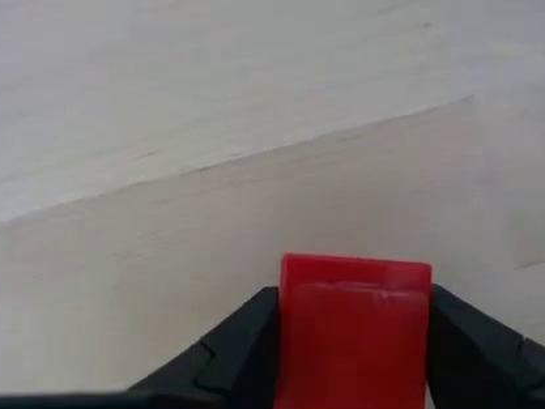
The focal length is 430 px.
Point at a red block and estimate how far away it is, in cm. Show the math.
Location: (354, 301)
Endpoints: (280, 362), (424, 369)
Size in pixels = sqrt((424 - 280)^2 + (369 - 362)^2) = 144 px
True size ≈ 3.1 cm
Distance = focal length * true size / size in pixels = 430 * 3.1 / 144 = 9.3 cm
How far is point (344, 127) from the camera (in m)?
0.111
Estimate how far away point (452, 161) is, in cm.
11.0
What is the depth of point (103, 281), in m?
0.110
